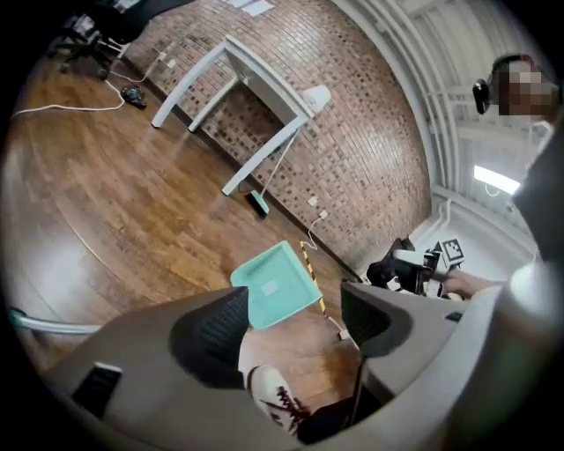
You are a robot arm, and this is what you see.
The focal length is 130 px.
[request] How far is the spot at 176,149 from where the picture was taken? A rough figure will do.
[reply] ~0.6 m
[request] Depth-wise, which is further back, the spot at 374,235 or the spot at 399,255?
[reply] the spot at 374,235
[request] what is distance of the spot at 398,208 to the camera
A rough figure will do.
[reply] ~1.8 m
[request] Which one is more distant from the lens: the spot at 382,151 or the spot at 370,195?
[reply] the spot at 370,195
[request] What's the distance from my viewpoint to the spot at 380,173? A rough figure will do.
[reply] ~1.5 m
